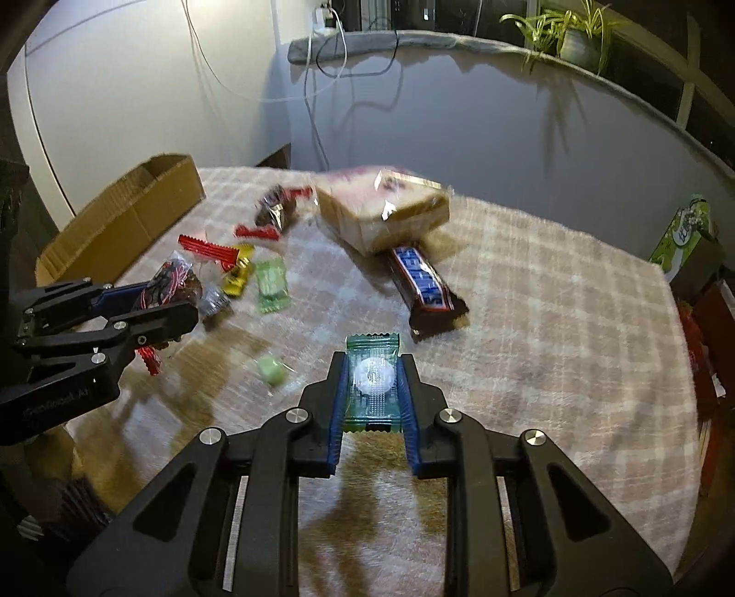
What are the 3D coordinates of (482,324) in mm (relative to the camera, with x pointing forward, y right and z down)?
(185, 79, 24)

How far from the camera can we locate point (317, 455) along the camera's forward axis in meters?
0.066

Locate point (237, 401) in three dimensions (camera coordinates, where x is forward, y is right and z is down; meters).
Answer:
(0.153, -0.081, 0.069)

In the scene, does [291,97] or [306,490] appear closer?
[306,490]

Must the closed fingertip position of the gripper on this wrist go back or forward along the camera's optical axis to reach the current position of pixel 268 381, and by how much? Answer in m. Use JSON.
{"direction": "forward", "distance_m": 0.031}

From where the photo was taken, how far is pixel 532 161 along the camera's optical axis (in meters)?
0.533

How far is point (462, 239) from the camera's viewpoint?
0.242 metres

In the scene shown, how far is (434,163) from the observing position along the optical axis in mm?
649

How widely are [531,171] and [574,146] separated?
134mm

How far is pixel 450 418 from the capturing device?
7.5 cm

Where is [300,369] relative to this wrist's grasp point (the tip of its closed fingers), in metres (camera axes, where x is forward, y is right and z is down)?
(0.041, -0.044, 0.013)

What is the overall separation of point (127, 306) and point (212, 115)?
553 millimetres

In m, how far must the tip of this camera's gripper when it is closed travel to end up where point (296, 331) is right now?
0.078

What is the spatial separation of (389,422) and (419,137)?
2.217ft

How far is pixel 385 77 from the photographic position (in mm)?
525

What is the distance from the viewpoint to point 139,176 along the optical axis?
32.1cm

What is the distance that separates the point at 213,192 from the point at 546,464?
0.411m

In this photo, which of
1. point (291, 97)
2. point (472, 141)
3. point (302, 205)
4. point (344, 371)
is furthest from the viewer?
point (291, 97)

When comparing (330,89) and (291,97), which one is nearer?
(330,89)

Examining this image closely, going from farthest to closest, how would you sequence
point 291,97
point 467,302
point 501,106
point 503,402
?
point 291,97 > point 501,106 > point 467,302 > point 503,402

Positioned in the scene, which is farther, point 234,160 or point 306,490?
point 234,160

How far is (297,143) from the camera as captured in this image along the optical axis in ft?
2.482

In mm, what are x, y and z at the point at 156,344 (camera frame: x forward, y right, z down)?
(114, -108, 28)

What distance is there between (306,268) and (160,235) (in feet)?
0.705

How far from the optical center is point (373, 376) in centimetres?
11.5

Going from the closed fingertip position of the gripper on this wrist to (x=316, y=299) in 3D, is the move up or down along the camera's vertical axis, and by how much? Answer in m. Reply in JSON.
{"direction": "up", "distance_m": 0.030}

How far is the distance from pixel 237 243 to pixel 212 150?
17.14 inches
